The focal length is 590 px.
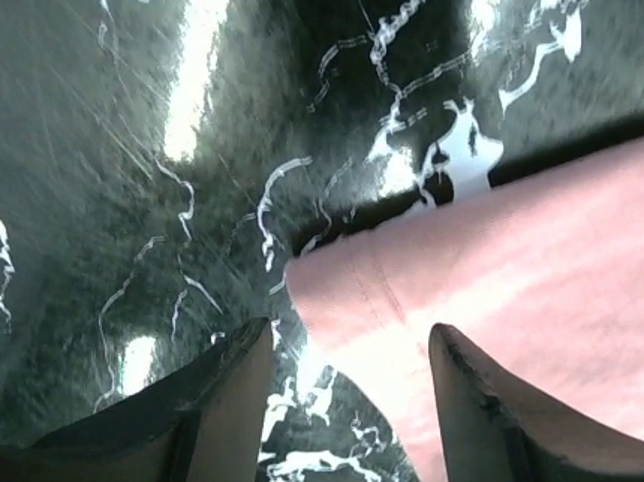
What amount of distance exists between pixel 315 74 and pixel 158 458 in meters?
0.099

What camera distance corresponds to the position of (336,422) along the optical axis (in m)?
0.222

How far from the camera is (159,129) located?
0.151 meters

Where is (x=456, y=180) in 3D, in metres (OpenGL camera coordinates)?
(0.036, 0.016, -0.155)

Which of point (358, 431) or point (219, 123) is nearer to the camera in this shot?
point (219, 123)

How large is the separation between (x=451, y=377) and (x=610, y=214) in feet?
0.219

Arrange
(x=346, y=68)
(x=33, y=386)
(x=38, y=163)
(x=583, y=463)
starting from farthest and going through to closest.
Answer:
(x=33, y=386) > (x=38, y=163) > (x=346, y=68) > (x=583, y=463)

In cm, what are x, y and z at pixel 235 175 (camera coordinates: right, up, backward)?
(-2.3, 1.7, -15.8)

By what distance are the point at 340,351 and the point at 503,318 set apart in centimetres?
5.2

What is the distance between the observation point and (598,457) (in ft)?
0.207

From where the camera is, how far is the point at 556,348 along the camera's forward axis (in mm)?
186

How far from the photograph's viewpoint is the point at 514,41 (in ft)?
0.434

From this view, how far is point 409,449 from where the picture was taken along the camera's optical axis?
0.214 meters

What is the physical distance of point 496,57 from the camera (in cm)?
13.5

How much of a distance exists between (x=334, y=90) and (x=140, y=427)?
0.302ft

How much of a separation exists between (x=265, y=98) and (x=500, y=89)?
0.057 metres

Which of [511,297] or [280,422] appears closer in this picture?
[511,297]

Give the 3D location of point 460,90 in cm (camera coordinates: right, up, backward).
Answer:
(3.4, 3.6, -14.0)

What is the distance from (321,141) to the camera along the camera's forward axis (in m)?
0.151

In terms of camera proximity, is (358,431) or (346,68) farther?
(358,431)

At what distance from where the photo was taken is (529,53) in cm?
13.4

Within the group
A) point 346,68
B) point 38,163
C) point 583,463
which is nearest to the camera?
point 583,463

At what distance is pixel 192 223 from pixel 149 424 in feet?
0.306
